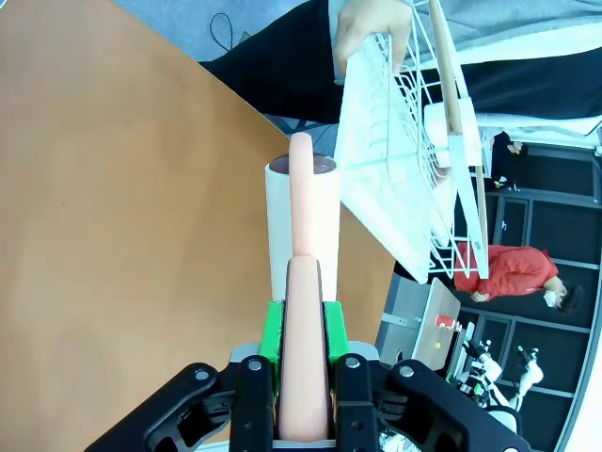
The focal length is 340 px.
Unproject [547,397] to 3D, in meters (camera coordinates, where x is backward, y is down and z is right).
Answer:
(-3.002, 2.024, 3.006)

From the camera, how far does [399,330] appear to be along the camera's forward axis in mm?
2068

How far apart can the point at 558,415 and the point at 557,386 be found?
0.383 m

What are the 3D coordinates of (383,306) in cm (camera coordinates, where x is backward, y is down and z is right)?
(-108.8, 24.8, 27.3)

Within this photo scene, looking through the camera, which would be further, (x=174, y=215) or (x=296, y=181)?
(x=174, y=215)

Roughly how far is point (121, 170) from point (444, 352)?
2.690 m

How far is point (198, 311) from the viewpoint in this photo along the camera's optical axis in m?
0.500

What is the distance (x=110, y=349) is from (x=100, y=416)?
105 millimetres

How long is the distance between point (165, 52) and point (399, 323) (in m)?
1.930

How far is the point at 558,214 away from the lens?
12.160 feet

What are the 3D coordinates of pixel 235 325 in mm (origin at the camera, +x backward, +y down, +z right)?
(-565, 162, -112)

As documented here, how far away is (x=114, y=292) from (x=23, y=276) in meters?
0.125

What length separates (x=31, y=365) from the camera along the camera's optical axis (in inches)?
11.47

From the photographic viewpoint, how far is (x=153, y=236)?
0.428 metres

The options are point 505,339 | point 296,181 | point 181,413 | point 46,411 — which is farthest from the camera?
point 505,339

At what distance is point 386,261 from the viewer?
106.2 centimetres

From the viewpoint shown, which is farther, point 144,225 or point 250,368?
point 144,225

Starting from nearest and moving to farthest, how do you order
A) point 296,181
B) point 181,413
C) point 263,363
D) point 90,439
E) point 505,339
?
1. point 181,413
2. point 263,363
3. point 296,181
4. point 90,439
5. point 505,339

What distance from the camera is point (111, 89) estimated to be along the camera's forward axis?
348 mm

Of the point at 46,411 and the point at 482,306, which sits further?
the point at 482,306

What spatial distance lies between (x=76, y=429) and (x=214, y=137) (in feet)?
1.548

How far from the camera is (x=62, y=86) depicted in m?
0.297

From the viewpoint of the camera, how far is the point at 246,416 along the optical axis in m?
0.085
